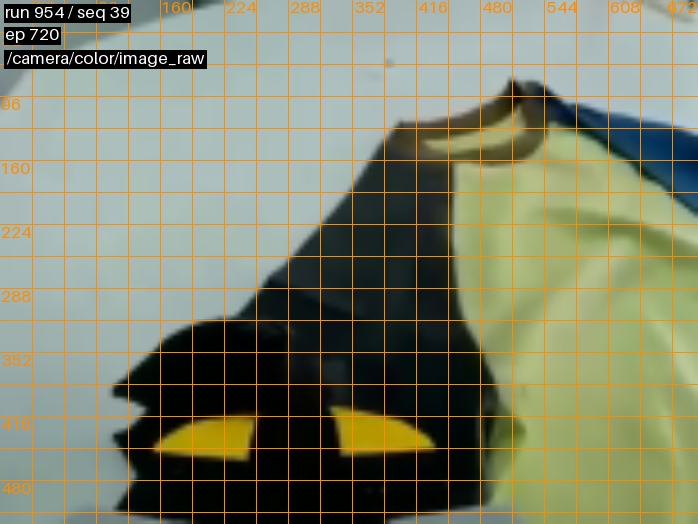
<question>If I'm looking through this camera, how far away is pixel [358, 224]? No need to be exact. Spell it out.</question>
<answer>Twenty-two centimetres</answer>
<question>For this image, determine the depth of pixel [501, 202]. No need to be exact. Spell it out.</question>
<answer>Twenty-three centimetres</answer>
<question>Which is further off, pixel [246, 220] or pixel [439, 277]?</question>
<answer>Pixel [246, 220]</answer>
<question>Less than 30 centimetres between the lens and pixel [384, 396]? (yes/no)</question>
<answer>Yes</answer>
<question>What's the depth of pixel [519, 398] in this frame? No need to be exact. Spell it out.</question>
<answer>Thirteen centimetres</answer>
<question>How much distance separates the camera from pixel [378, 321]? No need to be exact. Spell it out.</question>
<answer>Eighteen centimetres</answer>
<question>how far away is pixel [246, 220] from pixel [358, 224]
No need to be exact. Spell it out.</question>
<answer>Seven centimetres</answer>
